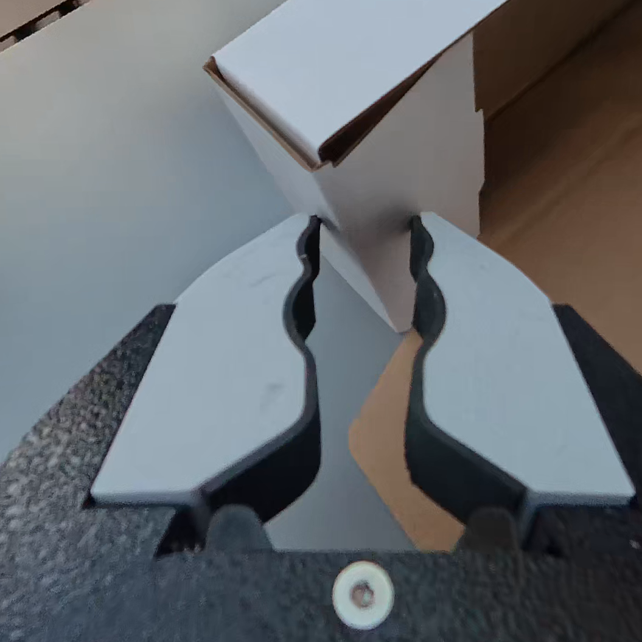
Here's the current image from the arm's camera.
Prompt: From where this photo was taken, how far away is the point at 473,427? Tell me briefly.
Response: Close to 0.07 metres.

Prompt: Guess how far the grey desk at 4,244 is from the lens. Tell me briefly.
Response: About 0.28 metres.

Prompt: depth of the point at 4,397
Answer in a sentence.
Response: I'd say 0.24 metres.

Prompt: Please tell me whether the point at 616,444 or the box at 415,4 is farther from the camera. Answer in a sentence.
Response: The farther one is the box at 415,4.

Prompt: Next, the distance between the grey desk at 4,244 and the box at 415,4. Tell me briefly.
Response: Close to 0.26 metres.

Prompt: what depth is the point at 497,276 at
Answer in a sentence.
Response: That's 0.10 metres.

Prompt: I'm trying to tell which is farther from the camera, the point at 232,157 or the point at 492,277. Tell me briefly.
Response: The point at 232,157.

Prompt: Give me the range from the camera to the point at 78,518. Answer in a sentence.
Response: The camera is 0.07 metres from the point at 78,518.

